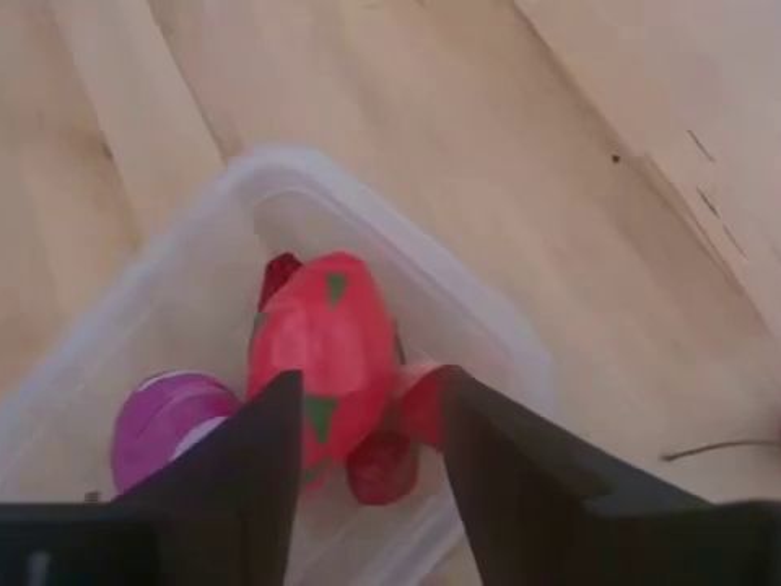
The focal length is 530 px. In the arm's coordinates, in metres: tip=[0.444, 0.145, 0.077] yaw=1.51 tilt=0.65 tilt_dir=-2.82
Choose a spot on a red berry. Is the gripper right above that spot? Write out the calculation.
Red berry: at (384, 458)
Spot straight below the gripper: (409, 397)
Error right in the picture ≈ -0.010 m
Error up in the picture ≈ -0.019 m
Picture right, in the arm's axes = (cos(yaw), sin(yaw)) = (cos(1.51), sin(1.51)) = (0.061, 0.998)
Picture up, in the arm's axes = (-sin(yaw), cos(yaw)) = (-0.998, 0.061)
Move = error right × picture right + error up × picture up = -0.010 × (0.061, 0.998) + (-0.019) × (-0.998, 0.061) = (0.018, -0.011) m
New position = tip + move = (0.444, 0.145) + (0.018, -0.011) = (0.462, 0.134) m
Length of the move = √(0.018² + (-0.011)²) = 0.021 m
Lined up (within 0.02 m)? 0.021 ≥ 0.02, so no
